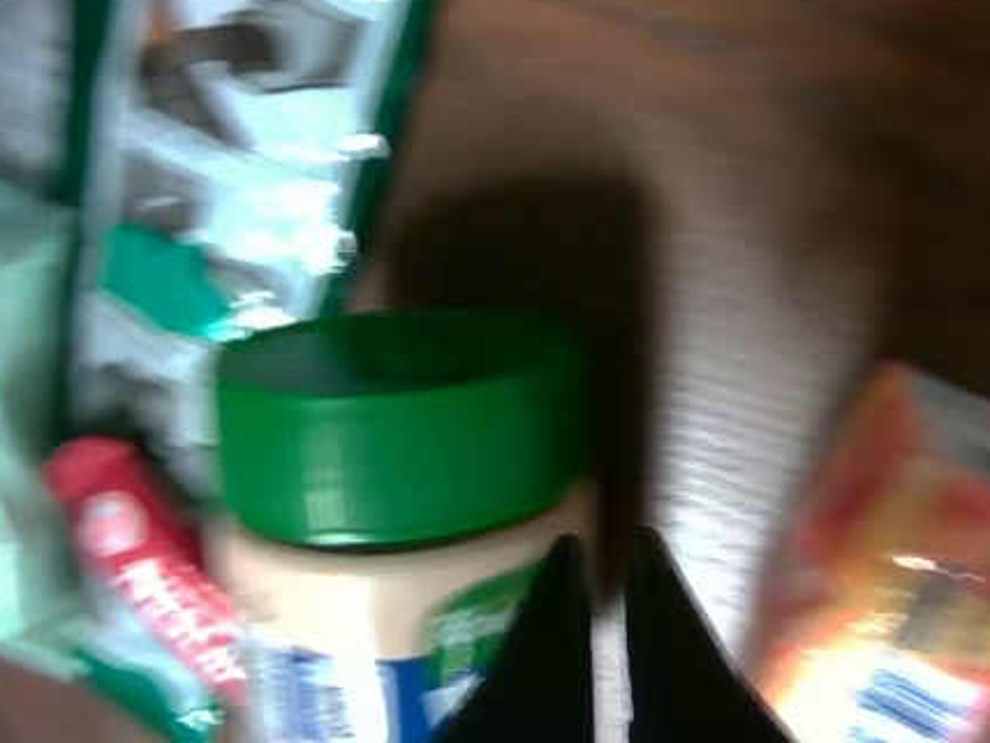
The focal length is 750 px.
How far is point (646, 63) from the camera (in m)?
0.146
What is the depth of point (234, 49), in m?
0.157
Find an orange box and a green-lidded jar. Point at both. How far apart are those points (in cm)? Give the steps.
Orange box: at (917, 596), depth ≈ 9.8 cm
Green-lidded jar: at (403, 415), depth ≈ 10.6 cm
Offset in the image plane ≈ 7.3 cm
Depth offset = 10.6 - 9.8 = 0.8 cm
Total distance = sqrt(offset in the image plane^2 + depth offset^2) = sqrt(7.3^2 + 0.8^2) = 7.3 cm
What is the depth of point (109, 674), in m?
0.215
